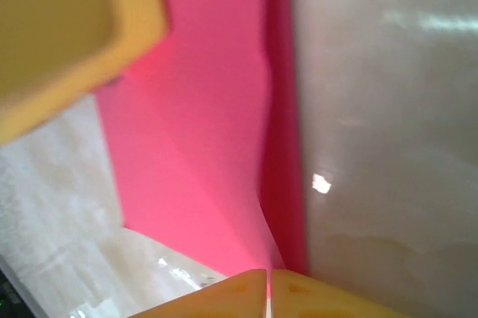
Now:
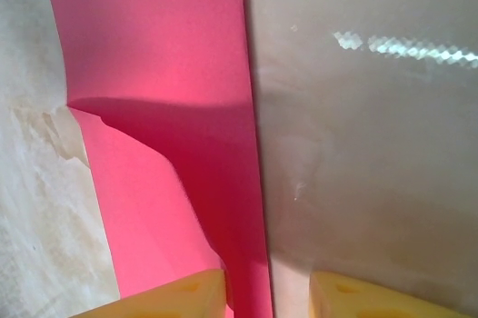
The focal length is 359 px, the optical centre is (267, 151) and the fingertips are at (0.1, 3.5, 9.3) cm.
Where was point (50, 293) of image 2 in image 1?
[57, 241]
